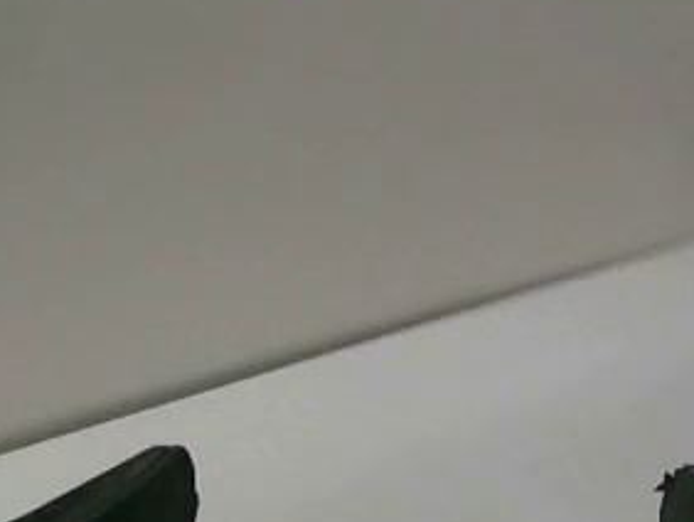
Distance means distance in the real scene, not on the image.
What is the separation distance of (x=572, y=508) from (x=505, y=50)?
11.47 inches

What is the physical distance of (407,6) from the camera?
1.689 ft

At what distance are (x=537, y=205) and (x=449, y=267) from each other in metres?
0.077

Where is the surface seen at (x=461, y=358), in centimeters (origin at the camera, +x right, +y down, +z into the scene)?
(8.4, 7.1, 69.7)

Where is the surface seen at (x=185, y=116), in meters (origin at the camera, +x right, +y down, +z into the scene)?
(-0.078, -0.070, 0.503)

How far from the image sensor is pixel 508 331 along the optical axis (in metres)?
0.722

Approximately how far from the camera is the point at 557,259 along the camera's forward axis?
755 millimetres

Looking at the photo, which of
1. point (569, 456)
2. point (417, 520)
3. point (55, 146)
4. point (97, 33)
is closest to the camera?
point (97, 33)

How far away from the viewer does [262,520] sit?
58.8cm

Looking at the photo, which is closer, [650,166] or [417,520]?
[417,520]

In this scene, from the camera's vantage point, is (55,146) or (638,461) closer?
(55,146)

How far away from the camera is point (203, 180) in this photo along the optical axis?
0.536 meters

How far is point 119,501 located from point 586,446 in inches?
22.44

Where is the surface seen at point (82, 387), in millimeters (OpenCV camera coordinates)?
(-161, 79, 610)

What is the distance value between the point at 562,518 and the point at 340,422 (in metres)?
0.160

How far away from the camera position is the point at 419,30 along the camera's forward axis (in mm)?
530

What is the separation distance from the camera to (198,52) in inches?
18.86

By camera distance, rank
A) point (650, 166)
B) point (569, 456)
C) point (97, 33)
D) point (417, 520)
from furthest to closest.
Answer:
point (650, 166) → point (569, 456) → point (417, 520) → point (97, 33)

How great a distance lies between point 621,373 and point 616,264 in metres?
0.119

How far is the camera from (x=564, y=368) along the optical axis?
2.298ft

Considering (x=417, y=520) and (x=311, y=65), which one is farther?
(x=417, y=520)

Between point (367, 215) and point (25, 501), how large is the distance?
268 mm

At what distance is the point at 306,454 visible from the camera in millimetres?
625
